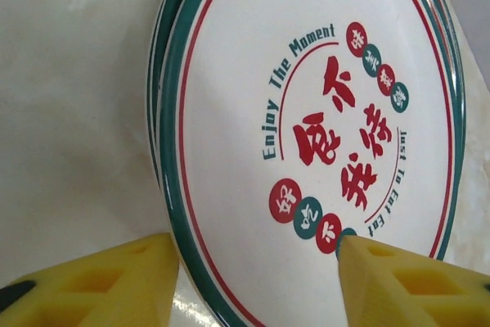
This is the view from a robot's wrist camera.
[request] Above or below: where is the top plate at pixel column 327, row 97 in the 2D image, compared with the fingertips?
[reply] above
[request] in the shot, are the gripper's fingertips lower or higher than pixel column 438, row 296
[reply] higher
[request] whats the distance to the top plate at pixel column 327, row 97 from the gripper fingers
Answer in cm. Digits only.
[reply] 7.6
